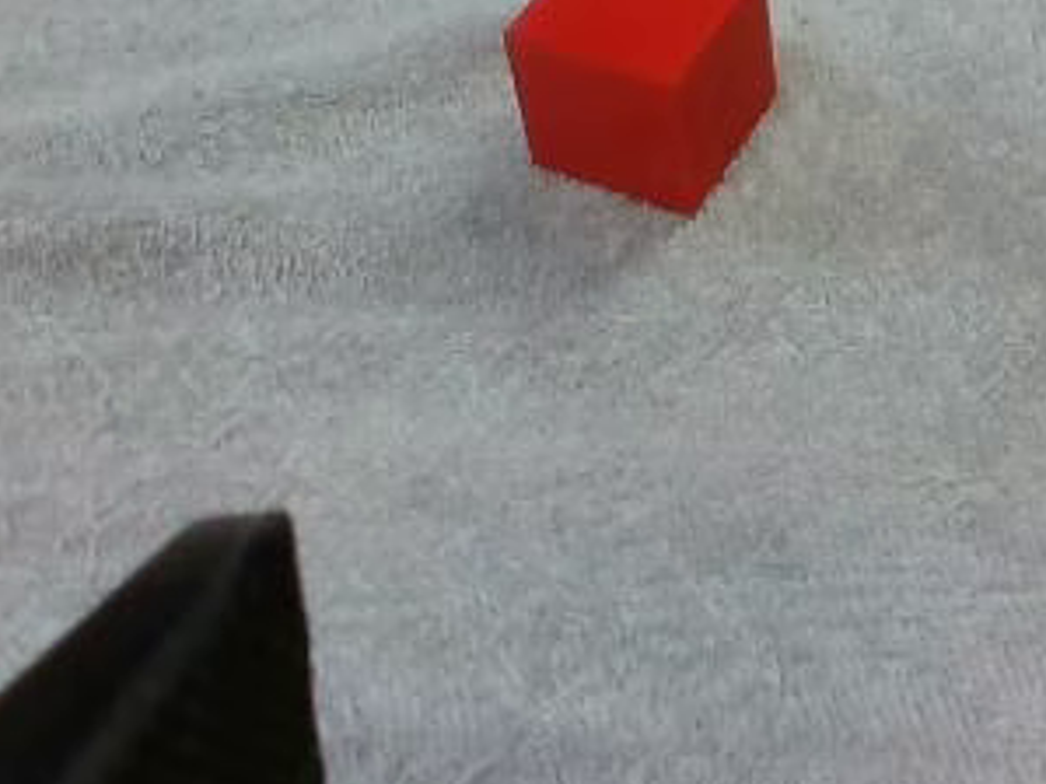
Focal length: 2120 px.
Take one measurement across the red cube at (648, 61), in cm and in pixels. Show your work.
Actual span ≈ 5.8 cm
Opposite edges: (515, 17), (767, 102)
Span in pixels = √((767 − 515)² + (102 − 17)²) = 266 px
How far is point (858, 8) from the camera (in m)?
0.47
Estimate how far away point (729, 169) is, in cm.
44.3
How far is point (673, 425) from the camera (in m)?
0.40
